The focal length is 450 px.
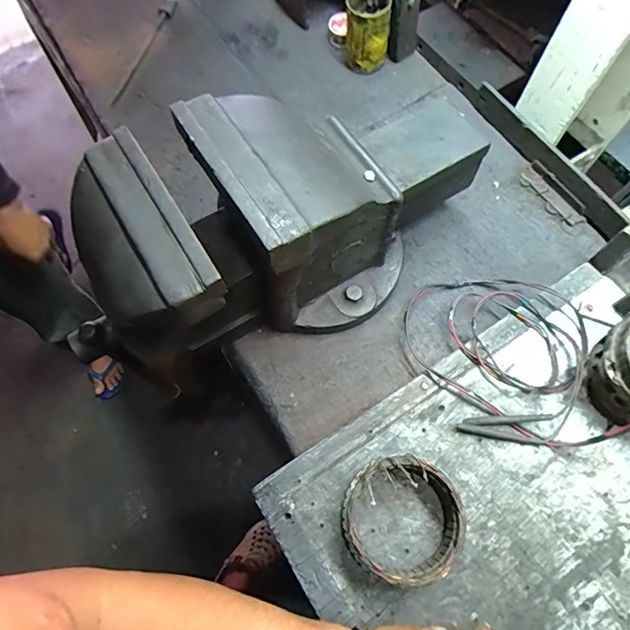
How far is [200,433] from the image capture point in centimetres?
134.9

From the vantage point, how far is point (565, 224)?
714 mm

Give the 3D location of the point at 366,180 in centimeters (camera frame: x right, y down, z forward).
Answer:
(5.9, -15.5, 51.4)

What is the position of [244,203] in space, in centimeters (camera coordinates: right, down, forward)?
(-6.3, -9.9, 39.6)

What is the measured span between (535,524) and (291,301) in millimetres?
394

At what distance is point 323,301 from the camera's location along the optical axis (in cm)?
62.3

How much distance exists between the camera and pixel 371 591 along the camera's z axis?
19.68 inches

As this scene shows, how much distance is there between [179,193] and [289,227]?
392 mm

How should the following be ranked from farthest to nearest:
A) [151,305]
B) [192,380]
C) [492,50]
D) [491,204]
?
[192,380] > [492,50] > [491,204] > [151,305]

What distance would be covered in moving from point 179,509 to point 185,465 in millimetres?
121

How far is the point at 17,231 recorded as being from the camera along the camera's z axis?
76.5cm

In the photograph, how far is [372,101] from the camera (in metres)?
0.812

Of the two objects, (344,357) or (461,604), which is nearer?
(461,604)

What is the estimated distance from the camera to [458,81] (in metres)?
1.070

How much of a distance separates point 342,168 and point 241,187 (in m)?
0.130

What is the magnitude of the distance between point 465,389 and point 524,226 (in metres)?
0.312

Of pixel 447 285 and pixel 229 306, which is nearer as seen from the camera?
pixel 229 306

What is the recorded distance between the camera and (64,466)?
1.323m

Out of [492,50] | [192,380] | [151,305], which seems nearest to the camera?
[151,305]

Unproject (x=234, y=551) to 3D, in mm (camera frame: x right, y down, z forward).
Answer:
(-221, 651, 1225)

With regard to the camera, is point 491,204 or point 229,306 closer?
point 229,306

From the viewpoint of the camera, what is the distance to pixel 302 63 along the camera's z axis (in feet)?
2.770

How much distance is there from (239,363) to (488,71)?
3.073 feet
